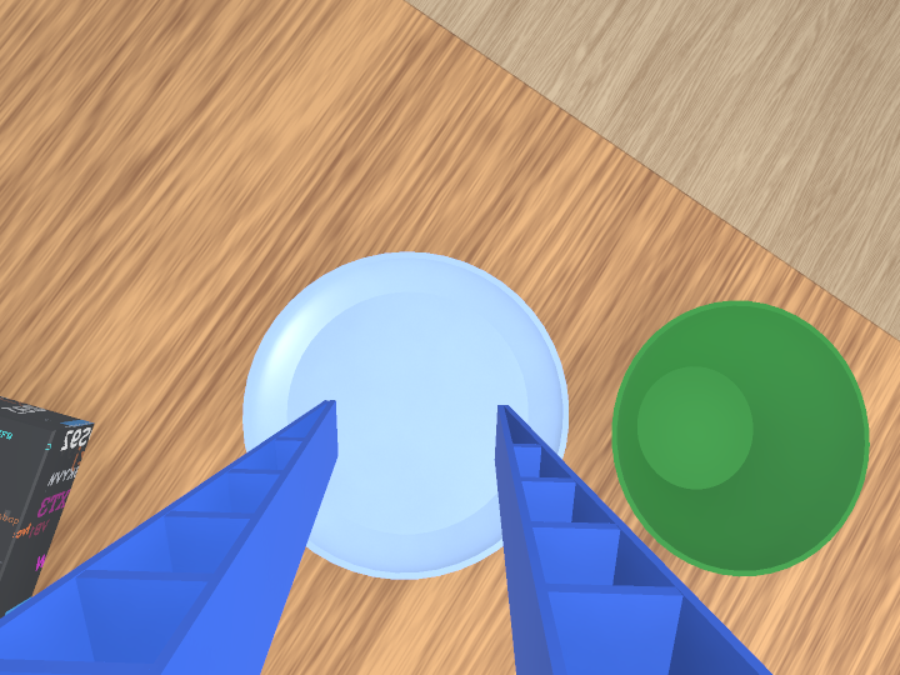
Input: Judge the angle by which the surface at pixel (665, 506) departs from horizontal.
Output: roughly 53 deg
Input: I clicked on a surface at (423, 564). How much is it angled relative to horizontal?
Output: roughly 35 deg
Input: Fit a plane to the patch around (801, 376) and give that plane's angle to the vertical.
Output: roughly 35 deg
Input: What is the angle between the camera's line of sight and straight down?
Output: roughly 7 deg
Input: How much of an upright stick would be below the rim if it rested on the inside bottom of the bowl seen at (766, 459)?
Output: roughly 4 cm
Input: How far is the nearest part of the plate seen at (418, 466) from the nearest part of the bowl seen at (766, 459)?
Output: roughly 2 cm
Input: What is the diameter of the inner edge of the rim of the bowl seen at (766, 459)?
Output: roughly 11 cm
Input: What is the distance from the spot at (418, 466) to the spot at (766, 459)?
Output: roughly 17 cm
